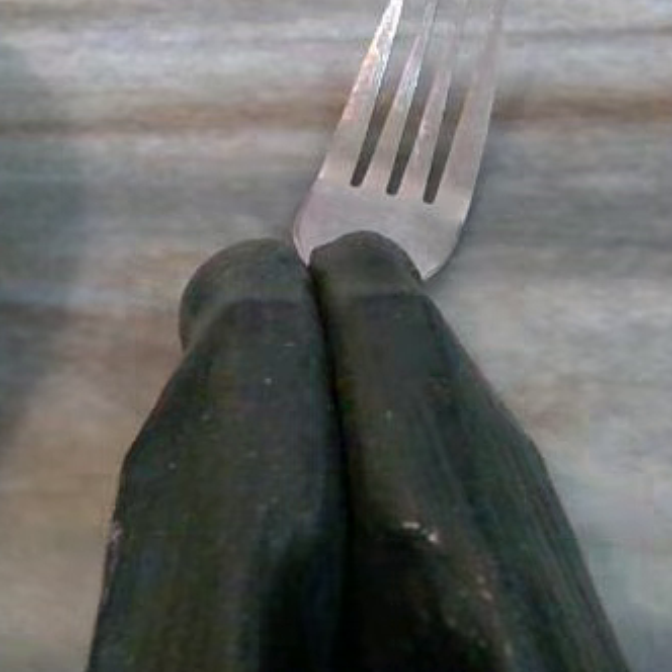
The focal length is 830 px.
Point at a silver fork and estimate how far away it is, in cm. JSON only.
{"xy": [415, 201], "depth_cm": 11.5}
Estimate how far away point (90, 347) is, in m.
0.104
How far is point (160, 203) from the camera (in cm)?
12.0
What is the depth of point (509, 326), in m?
0.100
